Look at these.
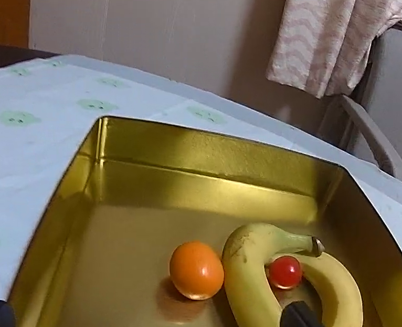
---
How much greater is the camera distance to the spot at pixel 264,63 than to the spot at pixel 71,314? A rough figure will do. 110 cm
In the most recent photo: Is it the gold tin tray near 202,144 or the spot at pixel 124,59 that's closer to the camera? the gold tin tray near 202,144
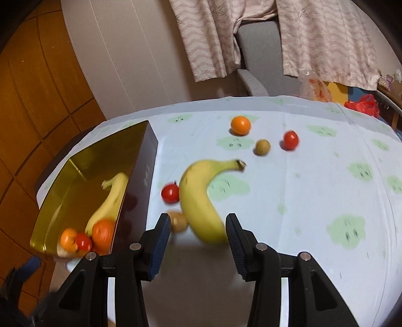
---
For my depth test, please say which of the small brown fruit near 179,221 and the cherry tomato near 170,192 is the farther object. the cherry tomato
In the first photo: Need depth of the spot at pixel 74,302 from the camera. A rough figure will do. 18 cm
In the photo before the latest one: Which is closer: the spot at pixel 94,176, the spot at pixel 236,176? the spot at pixel 94,176
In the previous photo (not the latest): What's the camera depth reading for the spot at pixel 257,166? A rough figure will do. 34 cm
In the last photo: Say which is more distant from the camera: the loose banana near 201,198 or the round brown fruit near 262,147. the round brown fruit
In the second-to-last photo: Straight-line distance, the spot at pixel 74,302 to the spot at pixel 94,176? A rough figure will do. 14 cm
